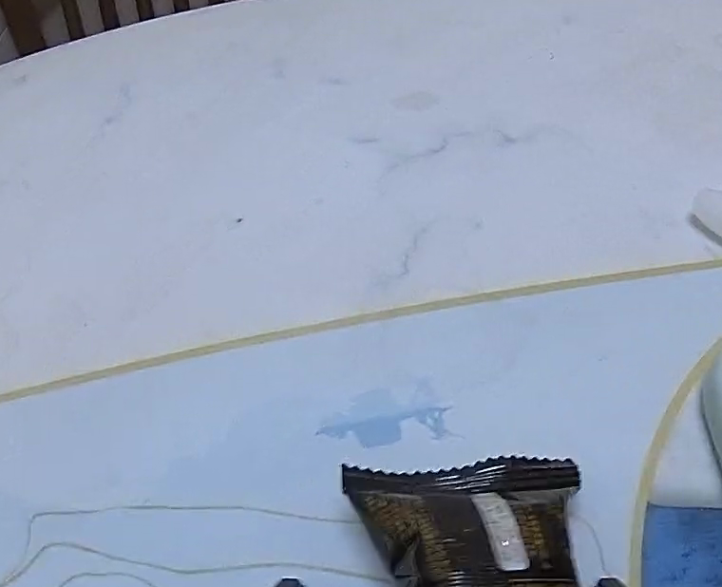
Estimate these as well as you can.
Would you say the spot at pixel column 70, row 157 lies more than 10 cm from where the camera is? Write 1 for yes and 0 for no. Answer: 1
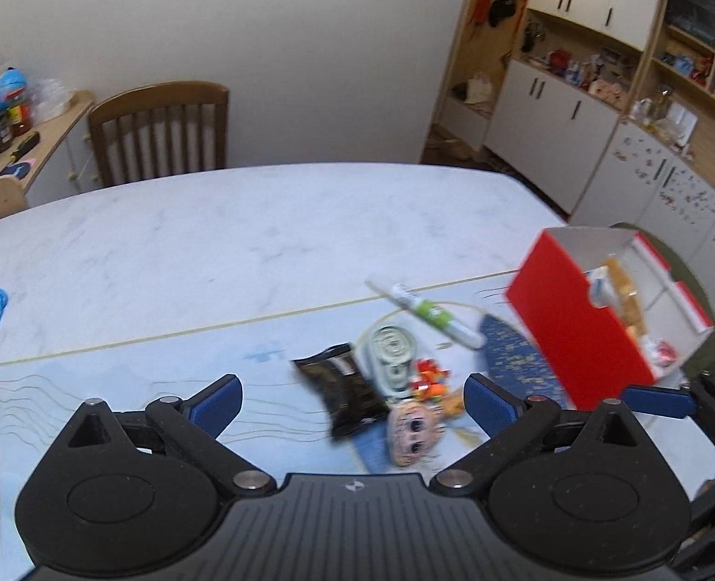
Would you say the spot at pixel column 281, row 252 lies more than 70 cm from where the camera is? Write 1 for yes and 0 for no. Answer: 0
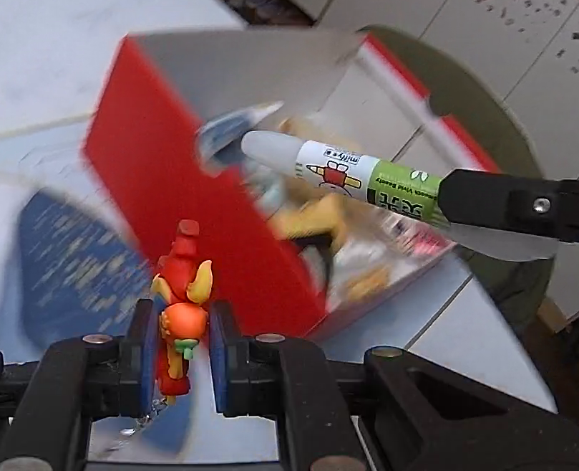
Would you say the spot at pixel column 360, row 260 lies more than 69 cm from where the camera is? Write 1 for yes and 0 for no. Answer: 0
